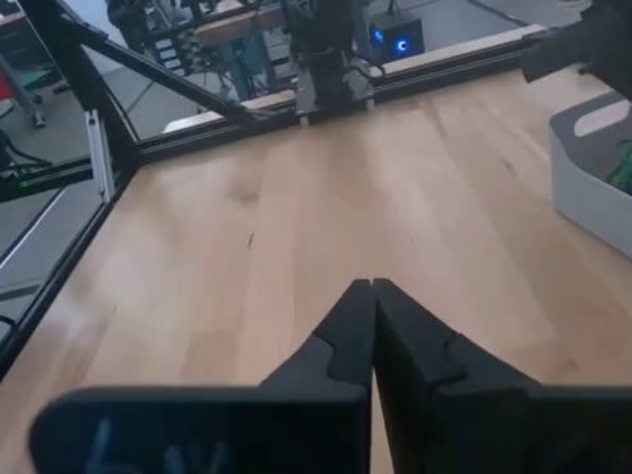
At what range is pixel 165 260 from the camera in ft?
1.58

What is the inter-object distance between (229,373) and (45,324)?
241mm

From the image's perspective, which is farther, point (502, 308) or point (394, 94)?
point (394, 94)

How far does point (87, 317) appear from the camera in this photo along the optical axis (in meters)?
0.44

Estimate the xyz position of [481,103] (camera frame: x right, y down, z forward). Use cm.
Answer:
(23.4, -18.9, 59.5)

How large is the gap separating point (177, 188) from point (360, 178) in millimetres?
282

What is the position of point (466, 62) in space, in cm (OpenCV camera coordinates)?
(24.5, -28.4, 68.3)

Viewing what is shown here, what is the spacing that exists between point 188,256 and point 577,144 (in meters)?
0.40

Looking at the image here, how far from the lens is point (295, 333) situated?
0.34 meters

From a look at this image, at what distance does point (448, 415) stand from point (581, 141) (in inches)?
15.63

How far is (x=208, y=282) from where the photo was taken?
431 millimetres

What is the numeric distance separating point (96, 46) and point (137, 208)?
24.3cm

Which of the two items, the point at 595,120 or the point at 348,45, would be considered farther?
the point at 348,45

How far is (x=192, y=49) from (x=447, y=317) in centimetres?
200.8

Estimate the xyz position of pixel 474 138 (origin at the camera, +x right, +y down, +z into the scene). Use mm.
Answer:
(196, -121, 519)

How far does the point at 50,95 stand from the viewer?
14.513 feet

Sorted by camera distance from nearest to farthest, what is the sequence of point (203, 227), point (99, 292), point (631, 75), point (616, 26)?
point (616, 26) < point (631, 75) < point (99, 292) < point (203, 227)

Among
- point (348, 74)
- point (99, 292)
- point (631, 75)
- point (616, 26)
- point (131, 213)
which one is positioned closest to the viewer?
point (616, 26)

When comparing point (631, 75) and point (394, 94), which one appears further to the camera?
point (394, 94)

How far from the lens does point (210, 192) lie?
59.0 cm

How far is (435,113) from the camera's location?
0.60m

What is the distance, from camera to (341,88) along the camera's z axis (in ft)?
2.17

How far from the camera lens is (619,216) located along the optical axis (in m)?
0.30
